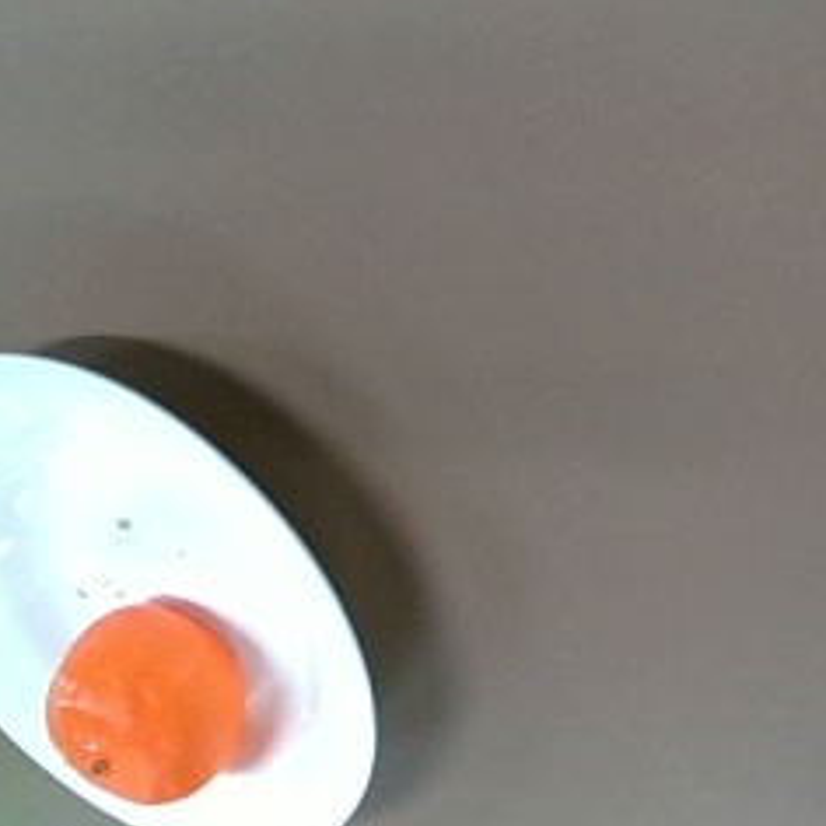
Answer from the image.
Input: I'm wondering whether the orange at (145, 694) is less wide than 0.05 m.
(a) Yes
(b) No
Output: b
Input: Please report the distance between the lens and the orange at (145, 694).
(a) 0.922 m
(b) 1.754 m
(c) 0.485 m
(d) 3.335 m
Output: c
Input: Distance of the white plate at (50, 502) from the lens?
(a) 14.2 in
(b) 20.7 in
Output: b
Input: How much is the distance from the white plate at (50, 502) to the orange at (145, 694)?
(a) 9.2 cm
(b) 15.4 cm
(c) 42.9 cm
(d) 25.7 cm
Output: a
